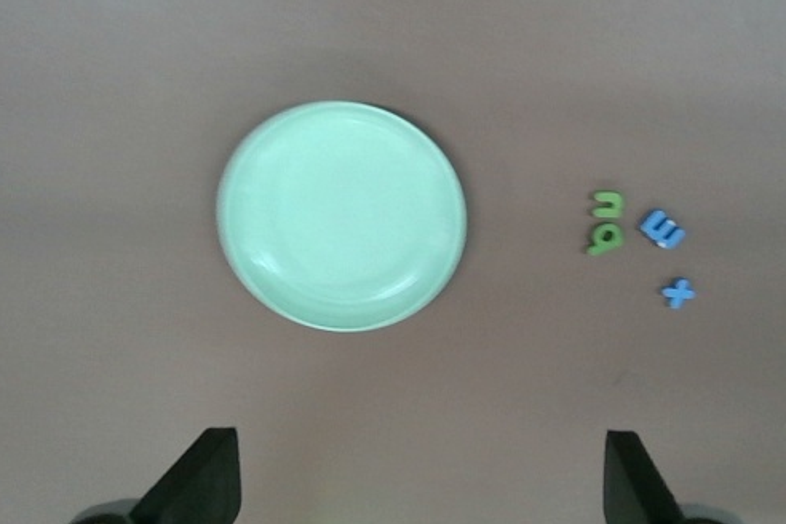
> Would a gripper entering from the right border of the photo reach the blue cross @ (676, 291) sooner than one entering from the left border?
yes
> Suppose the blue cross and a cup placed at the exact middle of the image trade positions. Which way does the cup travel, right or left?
right
